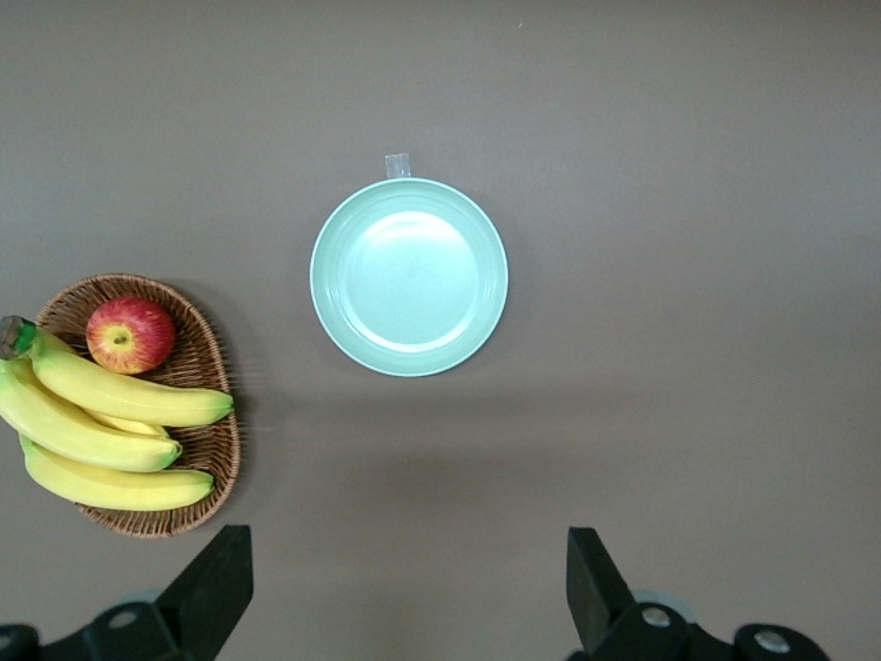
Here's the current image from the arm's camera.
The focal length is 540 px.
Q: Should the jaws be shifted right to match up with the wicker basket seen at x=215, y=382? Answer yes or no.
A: no
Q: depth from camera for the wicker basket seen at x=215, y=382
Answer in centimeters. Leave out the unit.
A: 55.2
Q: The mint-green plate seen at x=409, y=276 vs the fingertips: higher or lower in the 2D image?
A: higher
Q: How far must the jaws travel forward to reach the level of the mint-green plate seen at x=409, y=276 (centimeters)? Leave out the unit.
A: 39.5
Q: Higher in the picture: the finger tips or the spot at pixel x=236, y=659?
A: the finger tips
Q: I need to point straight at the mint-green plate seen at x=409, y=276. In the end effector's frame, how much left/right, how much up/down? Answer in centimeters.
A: 2.7 left; 9.0 up
